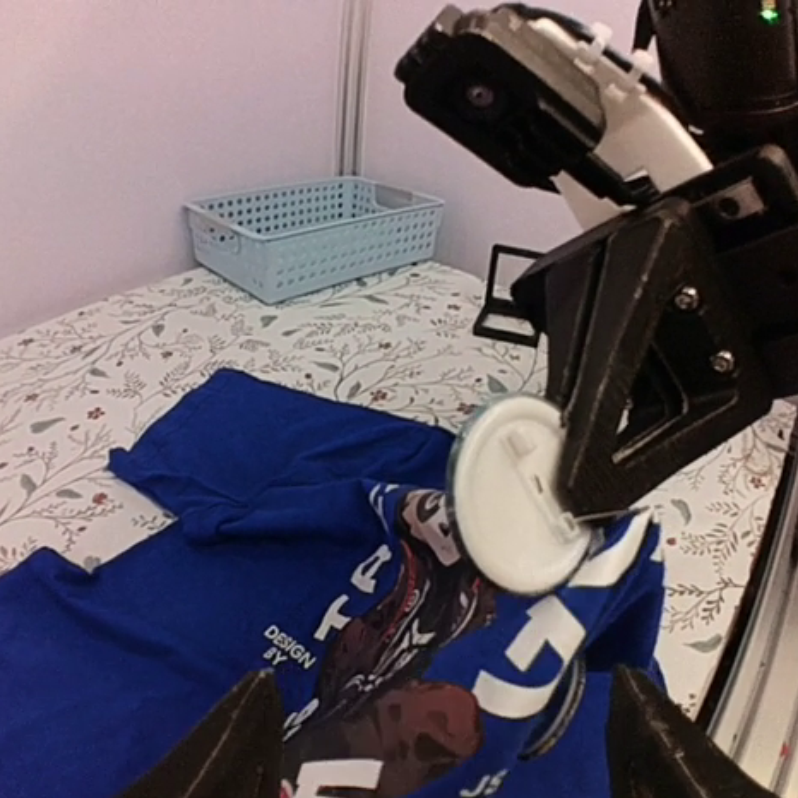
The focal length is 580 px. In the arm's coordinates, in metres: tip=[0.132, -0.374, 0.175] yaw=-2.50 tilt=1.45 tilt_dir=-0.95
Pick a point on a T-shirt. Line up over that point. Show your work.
T-shirt: at (309, 560)
Going straight down, the gripper lands at: (428, 758)
Error right in the picture ≈ -0.059 m
Error up in the picture ≈ 0.175 m
Picture right, in the arm's axes = (cos(yaw), sin(yaw)) = (cos(-2.50), sin(-2.50)) = (-0.801, -0.598)
Picture up, in the arm's axes = (-sin(yaw), cos(yaw)) = (0.598, -0.801)
Move = error right · picture right + error up · picture up = -0.059 · (-0.801, -0.598) + 0.175 · (0.598, -0.801) = (0.152, -0.105) m
Goal = tip + move = (0.132, -0.374) + (0.152, -0.105) = (0.284, -0.479) m
Length of the move = √(0.152² + (-0.105)²) = 0.185 m
Lined up already (within 0.02 m)? 0.185 ≥ 0.02, so no
